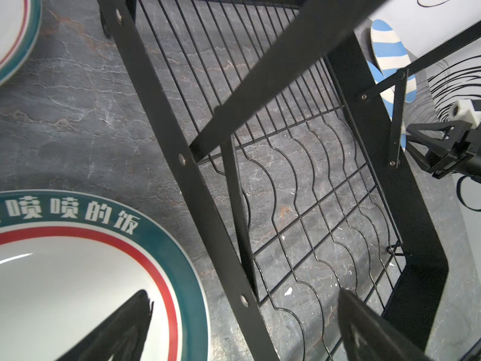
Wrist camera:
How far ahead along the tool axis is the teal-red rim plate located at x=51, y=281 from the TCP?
1.0 inches.
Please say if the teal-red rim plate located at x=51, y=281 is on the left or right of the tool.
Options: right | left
left
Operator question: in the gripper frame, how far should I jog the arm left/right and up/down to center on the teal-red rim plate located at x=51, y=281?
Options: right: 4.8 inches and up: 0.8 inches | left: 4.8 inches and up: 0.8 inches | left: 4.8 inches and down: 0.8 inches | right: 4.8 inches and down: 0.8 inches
left: 4.8 inches and down: 0.8 inches
